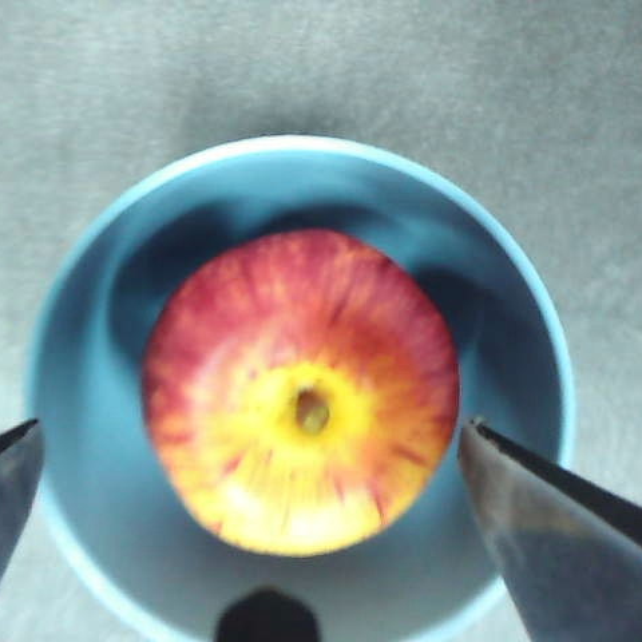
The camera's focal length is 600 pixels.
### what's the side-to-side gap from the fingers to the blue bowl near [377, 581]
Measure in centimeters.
1.9 centimeters to the right

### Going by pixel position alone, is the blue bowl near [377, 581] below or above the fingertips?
Below

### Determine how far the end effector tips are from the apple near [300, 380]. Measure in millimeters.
About 19 millimeters

